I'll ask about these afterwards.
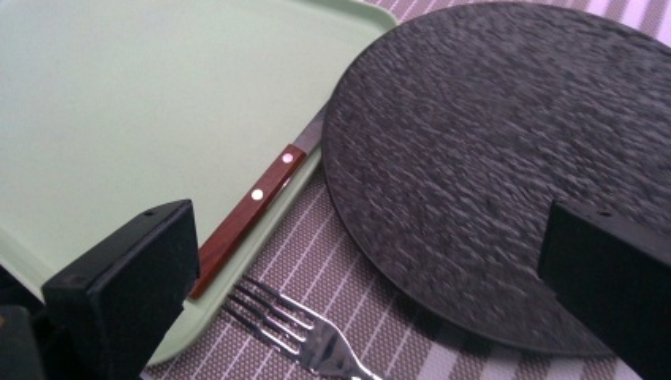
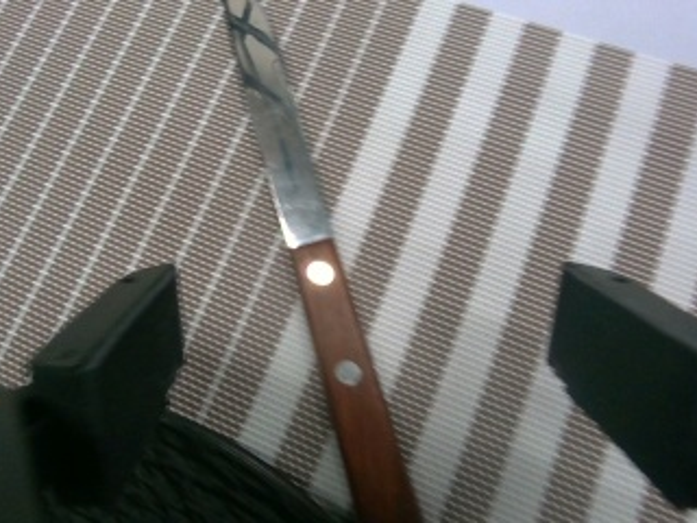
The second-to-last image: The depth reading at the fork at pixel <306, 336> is 16.6 cm.
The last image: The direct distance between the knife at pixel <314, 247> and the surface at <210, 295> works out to 3.4 cm.
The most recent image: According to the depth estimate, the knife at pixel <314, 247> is 12.9 cm from the camera.
